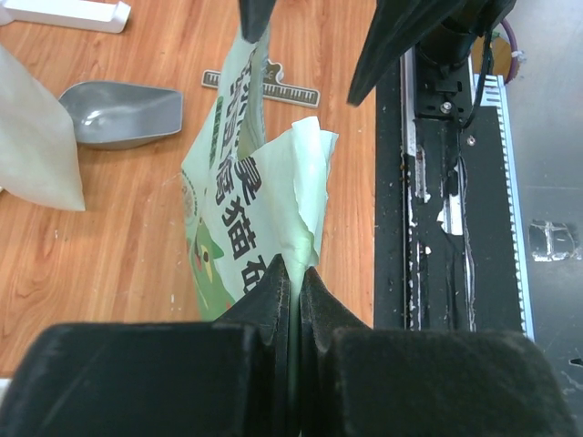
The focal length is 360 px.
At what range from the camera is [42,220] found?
1.291 ft

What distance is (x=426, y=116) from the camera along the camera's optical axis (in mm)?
440

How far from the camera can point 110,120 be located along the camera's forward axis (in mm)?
424

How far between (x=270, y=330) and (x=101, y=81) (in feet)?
1.43

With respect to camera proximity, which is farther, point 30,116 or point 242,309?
point 30,116

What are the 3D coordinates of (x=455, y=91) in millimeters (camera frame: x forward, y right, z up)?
(445, 200, 164)

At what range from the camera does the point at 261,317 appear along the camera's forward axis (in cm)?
8.4

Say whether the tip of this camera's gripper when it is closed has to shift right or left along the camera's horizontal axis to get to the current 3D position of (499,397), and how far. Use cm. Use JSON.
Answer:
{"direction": "right", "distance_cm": 1.8}

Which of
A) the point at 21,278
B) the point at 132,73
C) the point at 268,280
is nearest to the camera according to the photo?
the point at 268,280

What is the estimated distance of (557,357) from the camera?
0.36 metres

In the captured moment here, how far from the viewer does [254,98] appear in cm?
18.8

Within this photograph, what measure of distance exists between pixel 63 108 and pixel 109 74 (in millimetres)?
116

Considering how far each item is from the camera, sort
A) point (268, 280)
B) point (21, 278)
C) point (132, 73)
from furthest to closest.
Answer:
point (132, 73)
point (21, 278)
point (268, 280)

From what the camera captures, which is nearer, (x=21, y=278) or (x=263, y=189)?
(x=263, y=189)

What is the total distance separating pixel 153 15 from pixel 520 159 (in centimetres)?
51.4

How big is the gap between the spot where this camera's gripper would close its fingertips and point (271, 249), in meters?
0.01

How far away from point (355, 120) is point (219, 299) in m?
0.30

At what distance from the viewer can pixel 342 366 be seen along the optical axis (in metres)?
0.03

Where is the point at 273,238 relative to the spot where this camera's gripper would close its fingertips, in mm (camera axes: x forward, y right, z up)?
(3, -9, 12)

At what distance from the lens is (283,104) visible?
0.44 m

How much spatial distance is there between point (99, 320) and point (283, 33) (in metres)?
0.42

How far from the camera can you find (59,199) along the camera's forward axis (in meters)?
0.32

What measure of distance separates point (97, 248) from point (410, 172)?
365mm

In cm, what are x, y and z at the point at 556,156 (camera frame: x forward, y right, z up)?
(42.7, 31.5, 8.0)

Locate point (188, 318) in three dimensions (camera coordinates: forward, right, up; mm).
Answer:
(367, -113, -100)

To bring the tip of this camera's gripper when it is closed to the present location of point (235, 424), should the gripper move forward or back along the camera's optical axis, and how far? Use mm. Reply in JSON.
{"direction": "back", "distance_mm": 117}

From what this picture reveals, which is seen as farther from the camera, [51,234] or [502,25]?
[502,25]
